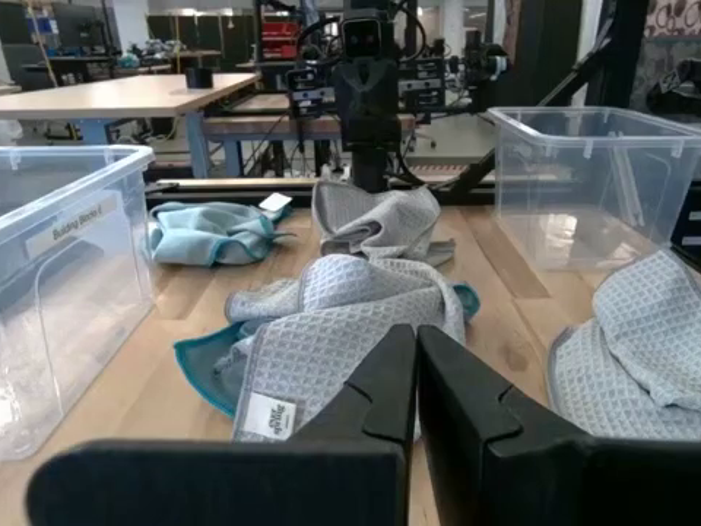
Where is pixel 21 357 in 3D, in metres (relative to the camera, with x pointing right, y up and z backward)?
(-0.196, -0.056, -0.290)

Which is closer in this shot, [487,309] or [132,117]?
[487,309]

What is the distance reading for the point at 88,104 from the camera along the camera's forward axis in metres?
1.486

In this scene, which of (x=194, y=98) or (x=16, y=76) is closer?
(x=194, y=98)

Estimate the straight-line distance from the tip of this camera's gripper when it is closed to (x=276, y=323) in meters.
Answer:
0.220

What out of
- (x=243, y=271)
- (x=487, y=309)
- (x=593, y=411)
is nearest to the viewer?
(x=593, y=411)

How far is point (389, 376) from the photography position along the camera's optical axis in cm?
7.7

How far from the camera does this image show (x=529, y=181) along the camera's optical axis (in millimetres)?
518

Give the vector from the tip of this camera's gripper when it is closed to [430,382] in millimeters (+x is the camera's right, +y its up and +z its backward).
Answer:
(-2, -1, 24)

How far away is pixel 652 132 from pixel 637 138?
0.141 metres

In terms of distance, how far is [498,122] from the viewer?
1.922 ft

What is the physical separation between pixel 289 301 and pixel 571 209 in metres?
0.324

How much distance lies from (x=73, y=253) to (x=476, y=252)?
421mm

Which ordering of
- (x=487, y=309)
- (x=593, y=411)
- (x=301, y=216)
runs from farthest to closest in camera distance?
1. (x=301, y=216)
2. (x=487, y=309)
3. (x=593, y=411)

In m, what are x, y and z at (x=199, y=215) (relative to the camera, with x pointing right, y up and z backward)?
(-0.184, 0.058, -0.591)

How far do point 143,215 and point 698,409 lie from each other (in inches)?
17.90

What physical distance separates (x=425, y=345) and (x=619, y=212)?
1.612 ft

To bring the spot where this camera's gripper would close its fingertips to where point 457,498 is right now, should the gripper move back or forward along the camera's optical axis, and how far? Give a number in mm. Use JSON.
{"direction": "back", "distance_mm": 38}

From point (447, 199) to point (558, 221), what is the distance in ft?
0.838

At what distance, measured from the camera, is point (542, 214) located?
0.506 m

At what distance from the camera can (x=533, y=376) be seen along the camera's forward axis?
0.354m

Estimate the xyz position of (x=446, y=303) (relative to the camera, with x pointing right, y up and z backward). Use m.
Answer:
(0.077, -0.032, -0.377)

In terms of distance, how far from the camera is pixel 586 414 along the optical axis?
31.0 centimetres

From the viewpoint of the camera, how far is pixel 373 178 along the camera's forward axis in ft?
2.220

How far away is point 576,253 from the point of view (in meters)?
0.514

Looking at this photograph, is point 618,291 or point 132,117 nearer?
point 618,291

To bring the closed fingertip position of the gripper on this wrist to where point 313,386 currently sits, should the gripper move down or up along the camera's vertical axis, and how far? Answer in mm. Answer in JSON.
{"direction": "down", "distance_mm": 57}
